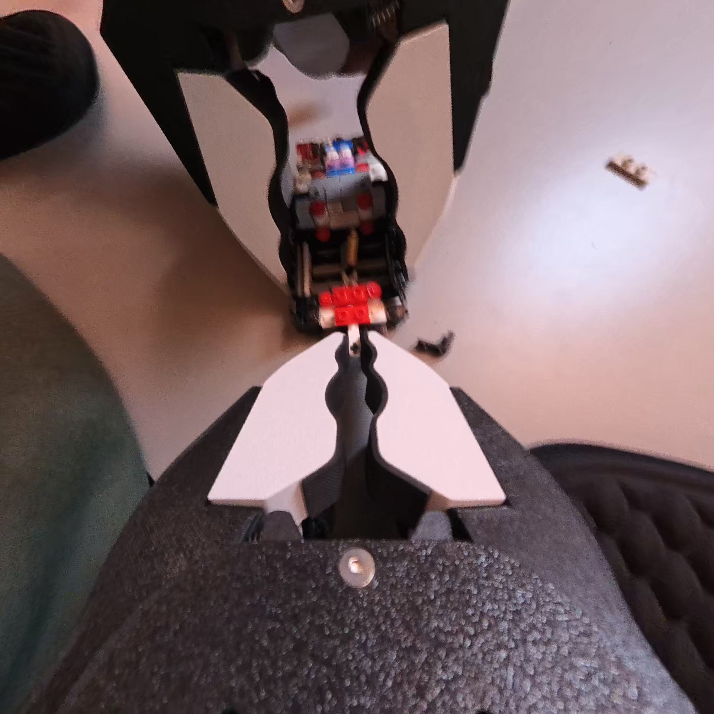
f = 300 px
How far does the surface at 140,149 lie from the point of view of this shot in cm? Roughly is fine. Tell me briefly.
21 centimetres, roughly.
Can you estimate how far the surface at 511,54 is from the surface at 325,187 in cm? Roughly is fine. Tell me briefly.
Just about 17 centimetres.
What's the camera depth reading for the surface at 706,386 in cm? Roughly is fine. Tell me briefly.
It's roughly 13 centimetres from the lens.
